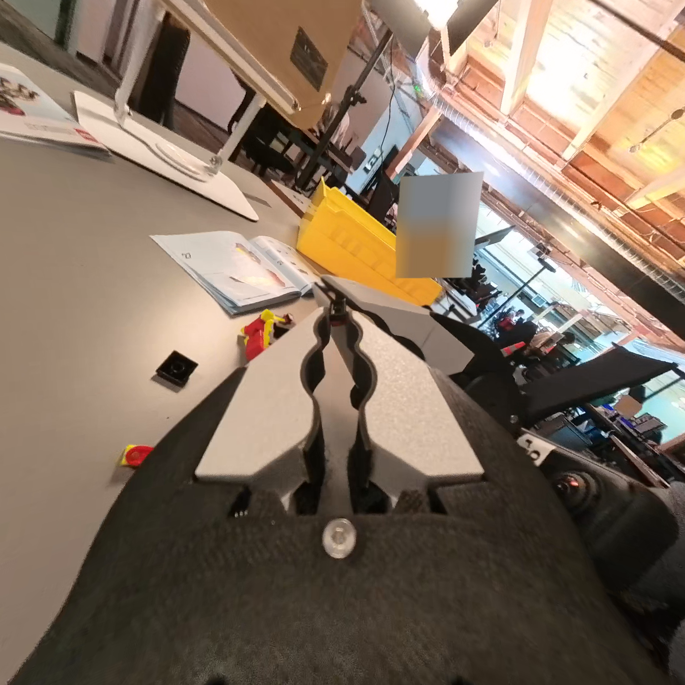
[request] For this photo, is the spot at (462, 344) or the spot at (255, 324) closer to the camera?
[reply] The spot at (462, 344).
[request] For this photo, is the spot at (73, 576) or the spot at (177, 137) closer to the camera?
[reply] The spot at (73, 576).
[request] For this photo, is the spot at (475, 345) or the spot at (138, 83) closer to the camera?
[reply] The spot at (475, 345).
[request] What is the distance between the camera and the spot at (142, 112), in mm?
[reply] 2196mm.
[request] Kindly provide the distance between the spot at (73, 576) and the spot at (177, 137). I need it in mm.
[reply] 673mm.
